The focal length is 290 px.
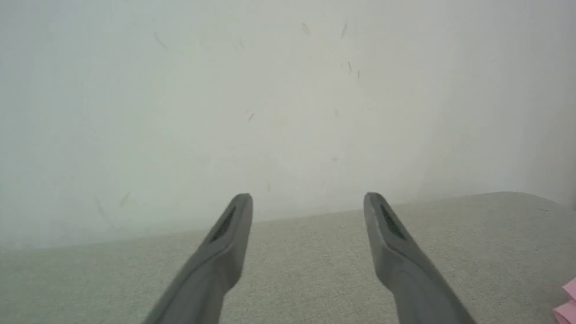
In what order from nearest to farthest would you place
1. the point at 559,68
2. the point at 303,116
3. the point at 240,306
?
the point at 240,306
the point at 303,116
the point at 559,68

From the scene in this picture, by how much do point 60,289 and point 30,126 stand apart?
247 millimetres

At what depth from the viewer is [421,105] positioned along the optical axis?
1.758 feet

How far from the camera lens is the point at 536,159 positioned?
2.240 feet

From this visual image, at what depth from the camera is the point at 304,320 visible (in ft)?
0.799

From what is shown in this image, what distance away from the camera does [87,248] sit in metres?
0.359

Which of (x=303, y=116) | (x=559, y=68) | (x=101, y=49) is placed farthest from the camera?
(x=559, y=68)

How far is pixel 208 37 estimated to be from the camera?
1.359 feet

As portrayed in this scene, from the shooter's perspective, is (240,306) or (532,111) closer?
(240,306)

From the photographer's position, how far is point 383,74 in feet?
1.617

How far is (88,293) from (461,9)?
662mm

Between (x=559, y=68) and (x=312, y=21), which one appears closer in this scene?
(x=312, y=21)

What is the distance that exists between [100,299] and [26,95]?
29.7 centimetres

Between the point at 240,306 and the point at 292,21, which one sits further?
the point at 292,21

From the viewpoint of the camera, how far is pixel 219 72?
1.428 ft

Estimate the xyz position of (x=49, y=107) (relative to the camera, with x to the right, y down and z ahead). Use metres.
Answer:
(-0.318, -0.073, 0.405)

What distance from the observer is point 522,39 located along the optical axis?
1.741 ft

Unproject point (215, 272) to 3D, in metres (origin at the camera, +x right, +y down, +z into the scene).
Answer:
(-0.019, 0.029, 0.077)

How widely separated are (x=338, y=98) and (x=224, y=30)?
206 millimetres

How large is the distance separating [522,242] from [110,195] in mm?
608

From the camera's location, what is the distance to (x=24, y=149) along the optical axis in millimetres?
419

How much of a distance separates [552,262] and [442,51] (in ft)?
1.244

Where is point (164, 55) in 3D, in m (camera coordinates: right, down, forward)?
(-0.170, -0.146, 0.411)
